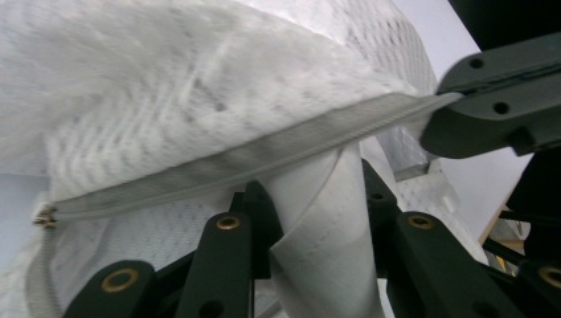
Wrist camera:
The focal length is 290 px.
**Question:** is the surface at x=258, y=231 closer than 4 centimeters to the camera
(Y/N)
**Answer:** N

**Question:** is the surface at x=241, y=159 closer than 8 centimeters to the camera
(Y/N)
**Answer:** Y

**Question:** is the surface at x=72, y=266 closer than 18 centimeters to the camera
(Y/N)
**Answer:** Y

**Question:** is the surface at x=446, y=163 closer than 41 centimeters to the camera
(Y/N)
**Answer:** Y

**Question:** is the surface at x=336, y=211 closer than 2.6 centimeters to the camera
(Y/N)
**Answer:** N

